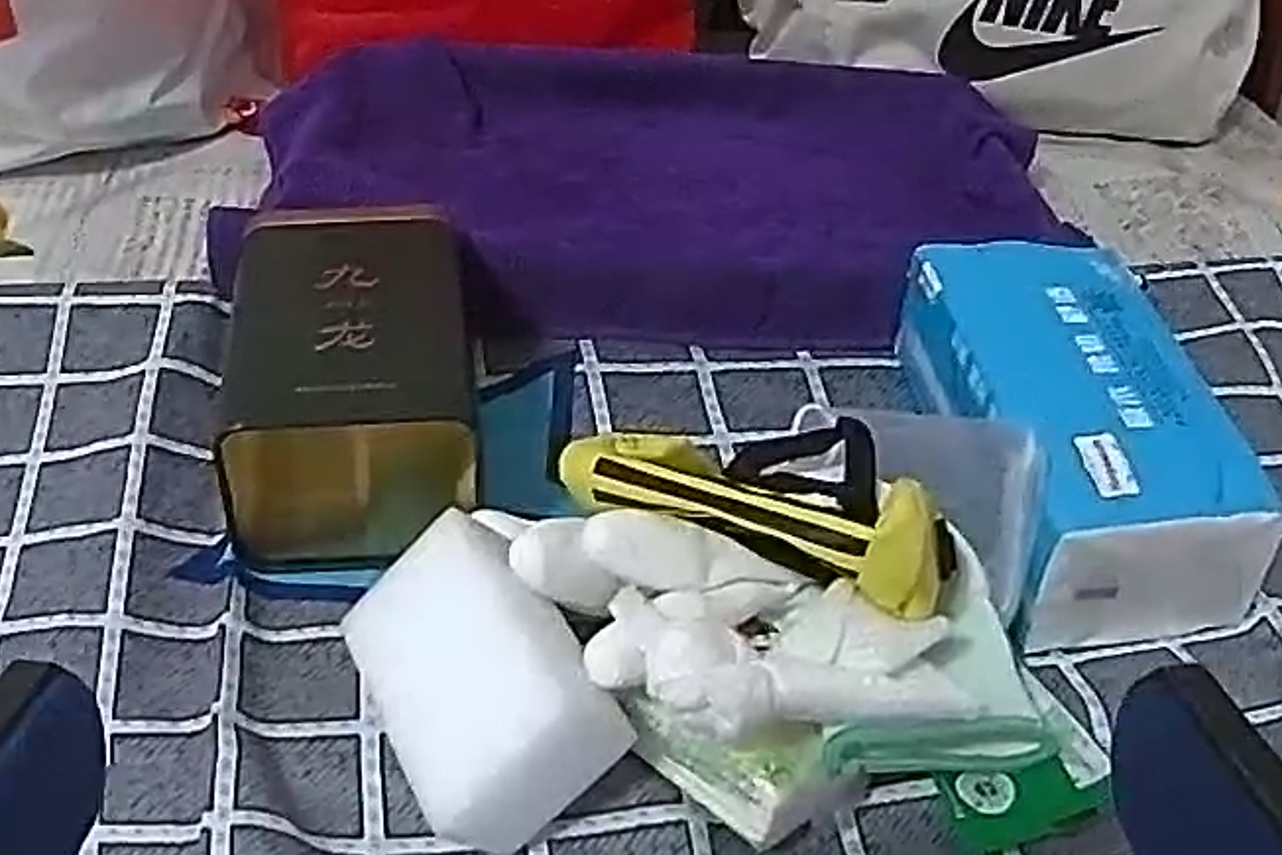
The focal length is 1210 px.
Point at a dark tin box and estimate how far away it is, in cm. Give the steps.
Pixel: (349, 399)
Opposite edges: (217, 397), (474, 397)
Size in pixels = 474 − 217 = 257 px
Real size ≈ 7.8 cm
Depth = focal length × real size / size in pixels = 1210 × 7.8 / 257 = 36.7 cm
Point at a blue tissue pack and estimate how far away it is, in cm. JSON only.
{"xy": [1086, 439], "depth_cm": 35.6}
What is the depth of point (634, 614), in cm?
29.2
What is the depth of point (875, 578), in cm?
30.2
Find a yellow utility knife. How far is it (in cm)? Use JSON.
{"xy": [752, 508], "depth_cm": 31.3}
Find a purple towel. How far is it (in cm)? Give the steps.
Pixel: (653, 183)
Opposite edges: (265, 187), (1068, 225)
Size in pixels = √((1068 − 265)² + (225 − 187)²) = 804 px
Real size ≈ 35.1 cm
Depth = focal length × real size / size in pixels = 1210 × 35.1 / 804 = 52.8 cm
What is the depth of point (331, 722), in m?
0.321
